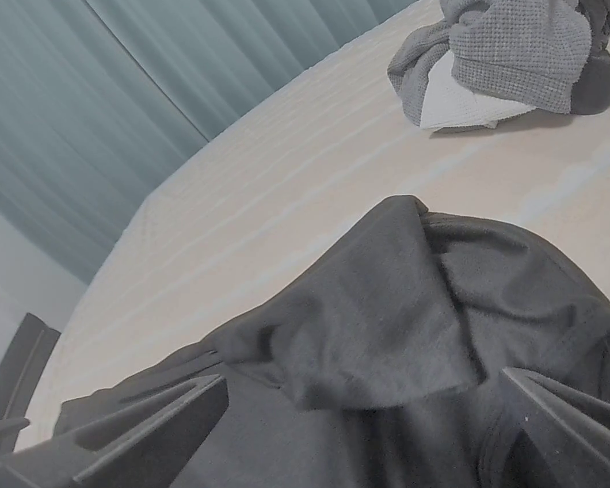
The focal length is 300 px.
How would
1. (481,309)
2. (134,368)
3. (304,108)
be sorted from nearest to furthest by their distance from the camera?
(481,309), (134,368), (304,108)

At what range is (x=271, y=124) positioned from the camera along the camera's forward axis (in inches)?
24.94

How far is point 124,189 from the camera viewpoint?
1622mm

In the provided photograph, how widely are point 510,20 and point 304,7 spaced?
127.3 centimetres

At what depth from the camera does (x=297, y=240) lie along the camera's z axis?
257 millimetres

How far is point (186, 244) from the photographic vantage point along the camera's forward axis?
1.460 ft

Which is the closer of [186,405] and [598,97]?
[186,405]

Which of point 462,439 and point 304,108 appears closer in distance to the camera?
point 462,439

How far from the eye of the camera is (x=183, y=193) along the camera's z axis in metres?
0.74

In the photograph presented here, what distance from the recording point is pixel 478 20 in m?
0.14

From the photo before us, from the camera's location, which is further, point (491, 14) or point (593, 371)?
point (491, 14)

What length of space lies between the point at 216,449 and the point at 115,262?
31.56 inches

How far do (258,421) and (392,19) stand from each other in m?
1.05

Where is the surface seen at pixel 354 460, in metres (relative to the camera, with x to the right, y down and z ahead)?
(0.018, 0.090, 0.107)

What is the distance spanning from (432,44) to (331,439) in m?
0.33

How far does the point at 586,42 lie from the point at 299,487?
29.6cm

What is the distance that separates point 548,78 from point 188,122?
1.53m

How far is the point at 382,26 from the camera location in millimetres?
768

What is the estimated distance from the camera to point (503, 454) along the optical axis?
0.08 m

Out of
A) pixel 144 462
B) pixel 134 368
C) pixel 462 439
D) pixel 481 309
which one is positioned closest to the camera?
pixel 144 462

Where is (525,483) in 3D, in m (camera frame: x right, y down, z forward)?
(0.068, 0.081, 0.065)

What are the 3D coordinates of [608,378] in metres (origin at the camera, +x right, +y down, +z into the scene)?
(0.105, 0.051, 0.067)

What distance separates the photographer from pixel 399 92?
29.4 cm
